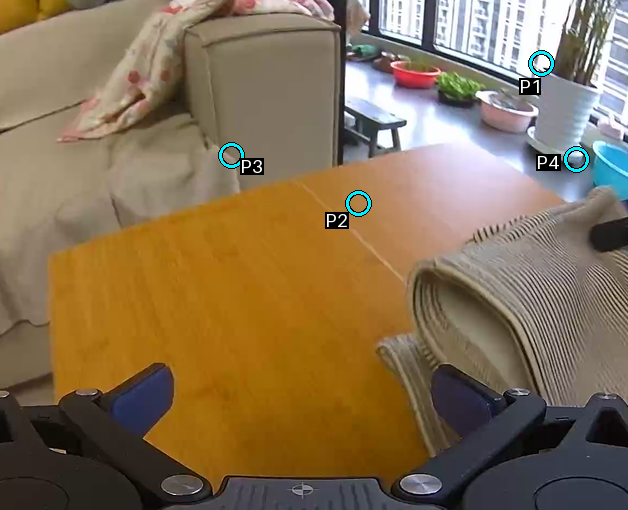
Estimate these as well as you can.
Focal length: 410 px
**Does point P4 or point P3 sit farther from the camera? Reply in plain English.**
Comparing point P3 and point P4, the more distant object is point P4.

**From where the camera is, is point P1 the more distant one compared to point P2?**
yes

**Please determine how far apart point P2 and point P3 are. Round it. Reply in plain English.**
As the crow flies, point P2 to point P3 is 36 cm.

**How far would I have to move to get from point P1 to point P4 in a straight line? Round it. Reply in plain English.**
The direct distance between point P1 and point P4 works out to 78 cm.

